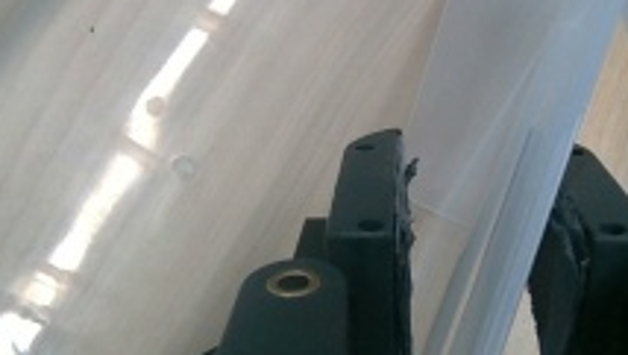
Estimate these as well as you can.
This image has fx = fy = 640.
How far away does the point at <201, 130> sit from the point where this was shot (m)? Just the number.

0.186

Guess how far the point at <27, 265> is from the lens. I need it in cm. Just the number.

17.1

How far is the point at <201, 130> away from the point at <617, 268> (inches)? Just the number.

5.2

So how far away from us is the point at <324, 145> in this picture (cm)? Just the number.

18.5

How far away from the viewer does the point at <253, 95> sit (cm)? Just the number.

19.1

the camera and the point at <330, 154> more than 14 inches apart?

no

